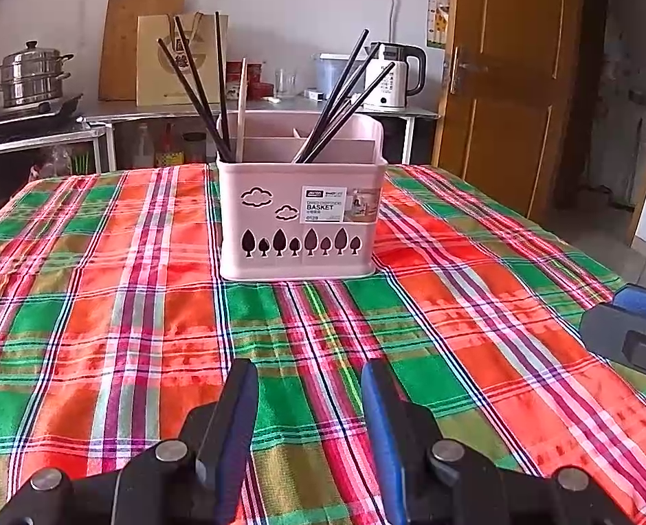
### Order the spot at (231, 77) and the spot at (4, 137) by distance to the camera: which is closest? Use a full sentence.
In the depth comparison of the spot at (231, 77) and the spot at (4, 137), the closer one is the spot at (4, 137).

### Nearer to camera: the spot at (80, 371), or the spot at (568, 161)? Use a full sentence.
Between the spot at (80, 371) and the spot at (568, 161), the one that comes first in depth is the spot at (80, 371).

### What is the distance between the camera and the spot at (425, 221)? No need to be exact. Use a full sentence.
The estimated depth of the spot at (425, 221) from the camera is 21 inches.

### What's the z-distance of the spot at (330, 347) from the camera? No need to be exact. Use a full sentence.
The distance from the camera to the spot at (330, 347) is 12 inches.

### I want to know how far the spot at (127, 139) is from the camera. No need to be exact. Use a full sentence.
The camera sees the spot at (127, 139) at a depth of 55 inches.

